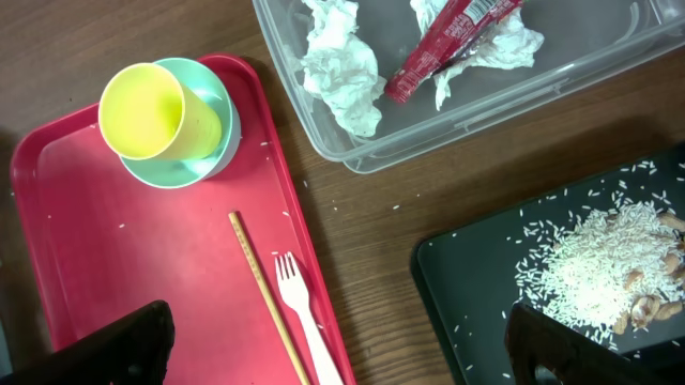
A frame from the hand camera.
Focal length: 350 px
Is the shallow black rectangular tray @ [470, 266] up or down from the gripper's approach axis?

Down.

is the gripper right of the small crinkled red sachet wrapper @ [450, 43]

No.

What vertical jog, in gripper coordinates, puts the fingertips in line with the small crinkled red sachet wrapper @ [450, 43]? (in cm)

Up 6 cm.

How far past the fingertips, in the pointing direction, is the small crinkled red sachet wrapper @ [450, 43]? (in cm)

24 cm.

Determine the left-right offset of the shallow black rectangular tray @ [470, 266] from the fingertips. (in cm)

Right 12 cm.

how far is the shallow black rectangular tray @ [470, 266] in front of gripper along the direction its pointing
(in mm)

184 mm.

